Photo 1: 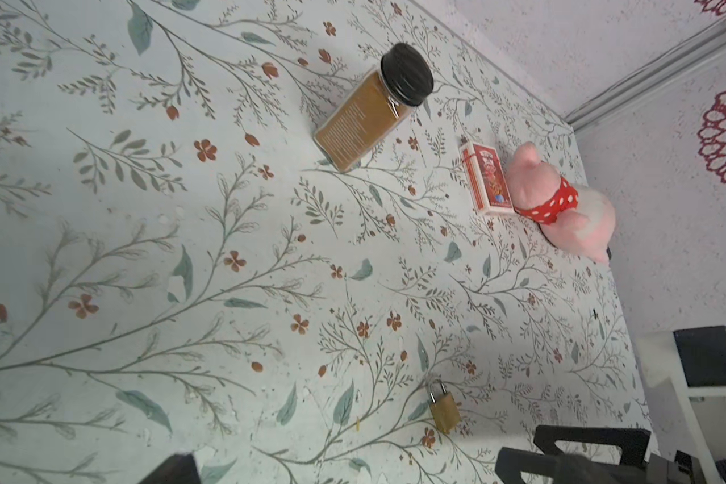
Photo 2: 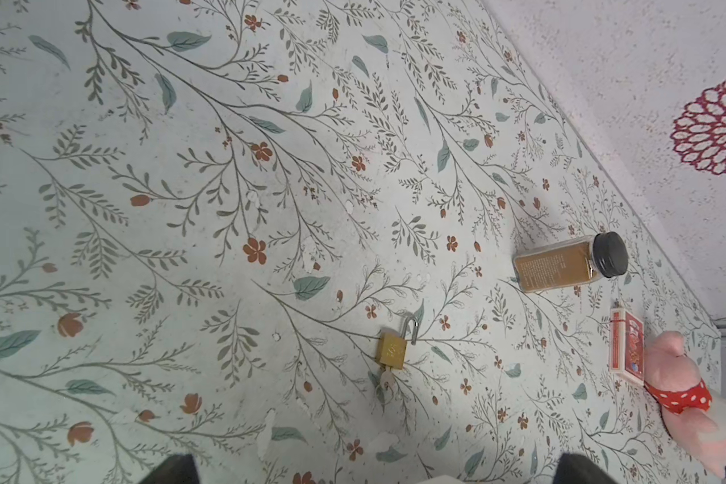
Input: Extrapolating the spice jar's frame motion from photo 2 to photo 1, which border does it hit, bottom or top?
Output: top
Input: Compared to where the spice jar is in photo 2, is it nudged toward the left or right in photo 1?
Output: left
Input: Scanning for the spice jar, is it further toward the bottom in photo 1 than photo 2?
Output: no
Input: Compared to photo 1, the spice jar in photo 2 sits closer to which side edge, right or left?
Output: right
